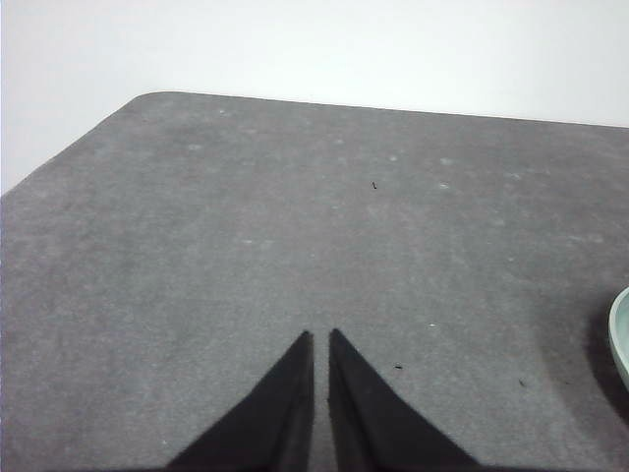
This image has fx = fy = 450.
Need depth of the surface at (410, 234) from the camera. 39.7 centimeters
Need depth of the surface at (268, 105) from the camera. 67.9 centimeters
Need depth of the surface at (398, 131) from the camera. 62.5 centimeters
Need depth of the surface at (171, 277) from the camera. 32.4 centimeters
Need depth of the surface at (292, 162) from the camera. 50.8 centimeters
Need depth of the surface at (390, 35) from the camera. 64.7 centimeters
